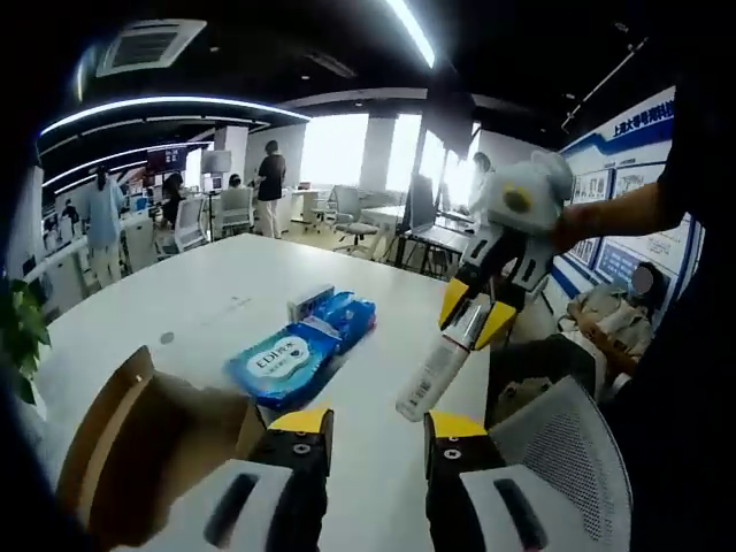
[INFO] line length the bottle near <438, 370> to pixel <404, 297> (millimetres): 471
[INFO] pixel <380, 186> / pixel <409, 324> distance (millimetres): 4389
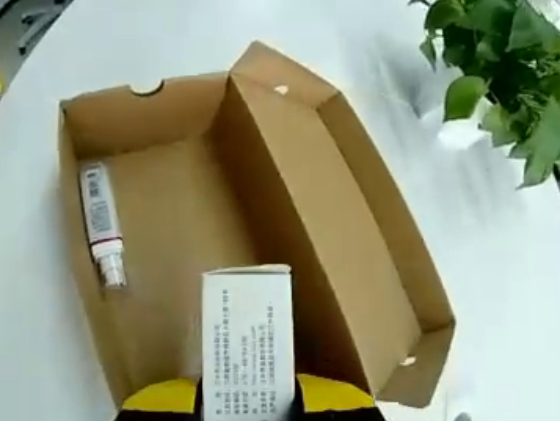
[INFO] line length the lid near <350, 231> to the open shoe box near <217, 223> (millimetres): 123
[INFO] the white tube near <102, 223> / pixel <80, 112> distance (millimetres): 97
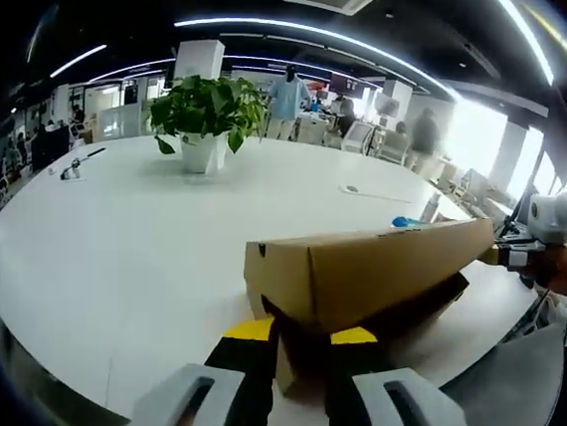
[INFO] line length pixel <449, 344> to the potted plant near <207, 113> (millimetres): 692
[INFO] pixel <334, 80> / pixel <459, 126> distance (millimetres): 3403
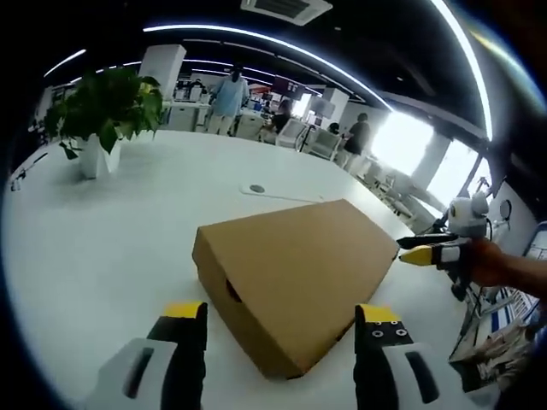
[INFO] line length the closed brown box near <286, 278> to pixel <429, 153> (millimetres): 4854
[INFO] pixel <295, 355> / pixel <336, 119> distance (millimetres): 5965
